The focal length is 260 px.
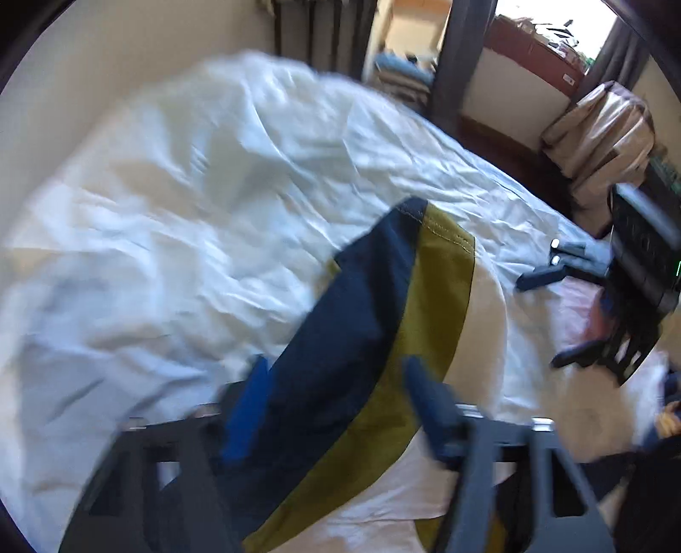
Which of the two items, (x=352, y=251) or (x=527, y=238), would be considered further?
(x=527, y=238)

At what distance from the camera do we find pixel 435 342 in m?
0.149

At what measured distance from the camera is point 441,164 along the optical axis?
8.98 inches

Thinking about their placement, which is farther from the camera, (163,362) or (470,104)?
(470,104)

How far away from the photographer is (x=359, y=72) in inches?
38.73

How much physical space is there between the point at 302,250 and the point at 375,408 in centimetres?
10.9

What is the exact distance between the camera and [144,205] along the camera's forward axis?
137 mm

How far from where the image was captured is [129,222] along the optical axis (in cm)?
13.0

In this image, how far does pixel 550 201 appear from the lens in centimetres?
111.5

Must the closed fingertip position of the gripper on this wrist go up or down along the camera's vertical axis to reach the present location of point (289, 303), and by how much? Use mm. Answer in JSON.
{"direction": "up", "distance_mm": 25}

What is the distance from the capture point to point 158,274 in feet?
0.436

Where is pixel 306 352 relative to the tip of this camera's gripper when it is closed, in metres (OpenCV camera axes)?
(-0.017, 0.001, 0.009)

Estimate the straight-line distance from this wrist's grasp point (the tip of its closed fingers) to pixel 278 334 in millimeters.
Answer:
37

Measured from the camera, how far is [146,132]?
134 millimetres

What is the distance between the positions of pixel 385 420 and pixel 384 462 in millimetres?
26

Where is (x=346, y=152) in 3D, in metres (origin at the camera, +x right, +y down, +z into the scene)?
(0.007, -0.111, 0.194)

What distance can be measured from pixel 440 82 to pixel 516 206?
37.34 inches

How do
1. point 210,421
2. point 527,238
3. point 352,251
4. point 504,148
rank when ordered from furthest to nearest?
point 504,148 > point 527,238 > point 352,251 > point 210,421

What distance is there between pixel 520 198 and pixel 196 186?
331mm

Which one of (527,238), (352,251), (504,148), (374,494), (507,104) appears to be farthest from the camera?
(504,148)

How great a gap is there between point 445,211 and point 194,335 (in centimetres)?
21.6

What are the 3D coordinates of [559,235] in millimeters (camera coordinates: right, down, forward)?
(278, -65, 236)

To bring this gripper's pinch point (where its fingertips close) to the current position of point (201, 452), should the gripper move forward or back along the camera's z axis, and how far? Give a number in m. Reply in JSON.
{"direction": "back", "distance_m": 0.076}

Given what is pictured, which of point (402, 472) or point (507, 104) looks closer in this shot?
point (402, 472)

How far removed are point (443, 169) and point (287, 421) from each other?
0.830ft

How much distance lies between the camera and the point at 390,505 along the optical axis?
11.6 centimetres

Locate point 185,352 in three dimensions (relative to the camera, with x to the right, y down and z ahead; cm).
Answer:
(-8.6, 3.7, 12.7)
